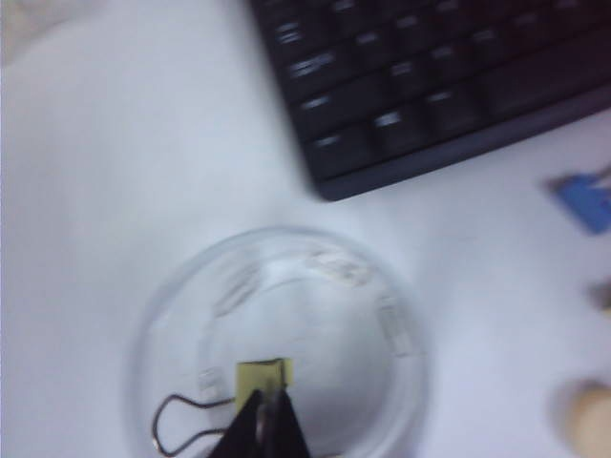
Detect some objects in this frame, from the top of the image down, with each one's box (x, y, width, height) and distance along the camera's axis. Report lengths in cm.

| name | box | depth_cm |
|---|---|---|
| black keyboard | [249, 0, 362, 199] | 19.5 |
| blue binder clip | [557, 174, 54, 60] | 19.1 |
| clear plastic lid | [127, 229, 300, 229] | 20.5 |

